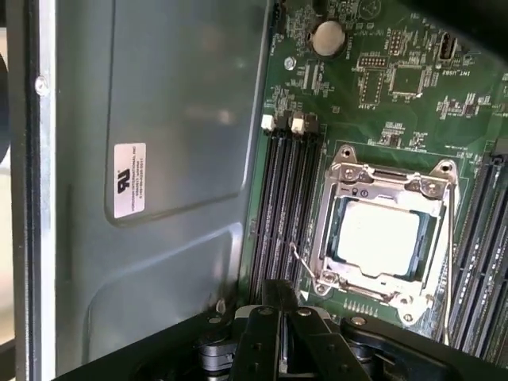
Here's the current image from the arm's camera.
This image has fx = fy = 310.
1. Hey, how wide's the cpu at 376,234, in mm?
around 43mm
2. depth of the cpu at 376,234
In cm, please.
around 19cm
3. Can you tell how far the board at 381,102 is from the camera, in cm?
around 18cm
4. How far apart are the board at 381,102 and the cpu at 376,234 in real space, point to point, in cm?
around 8cm
